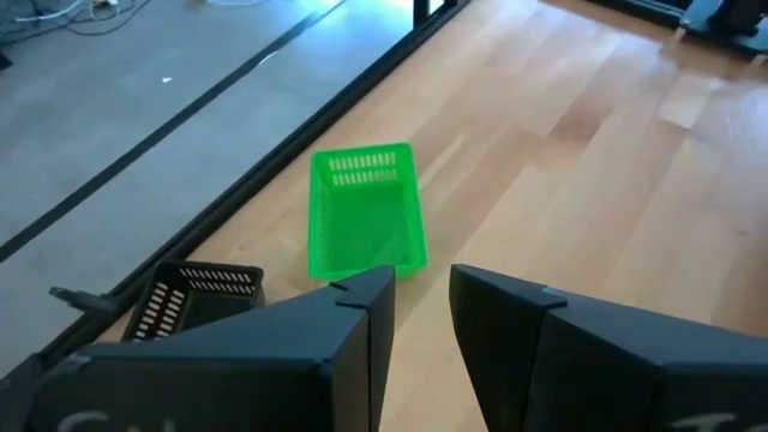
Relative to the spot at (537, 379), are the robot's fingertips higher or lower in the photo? The robot's fingertips are higher in the photo.
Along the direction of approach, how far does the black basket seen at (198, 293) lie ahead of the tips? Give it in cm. 25.5 centimetres ahead.
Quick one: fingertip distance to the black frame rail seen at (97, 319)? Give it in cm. 41.3 centimetres.
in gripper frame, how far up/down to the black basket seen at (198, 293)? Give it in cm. For the arm to point straight at the black basket seen at (198, 293), its up/down shift in the gripper frame is 15.4 centimetres down.
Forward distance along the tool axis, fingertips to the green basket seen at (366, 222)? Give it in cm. 31.7 centimetres ahead.
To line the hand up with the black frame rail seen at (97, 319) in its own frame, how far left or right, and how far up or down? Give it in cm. Move 30.0 centimetres to the left and 17.0 centimetres down.
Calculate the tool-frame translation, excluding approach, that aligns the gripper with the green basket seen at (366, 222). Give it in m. The sideways and vertical offset from the gripper's axis to the green basket seen at (366, 222) is 0.035 metres to the left and 0.099 metres down.
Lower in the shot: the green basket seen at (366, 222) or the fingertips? The fingertips are lower in the shot.
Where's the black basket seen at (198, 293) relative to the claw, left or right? Hmm, left.
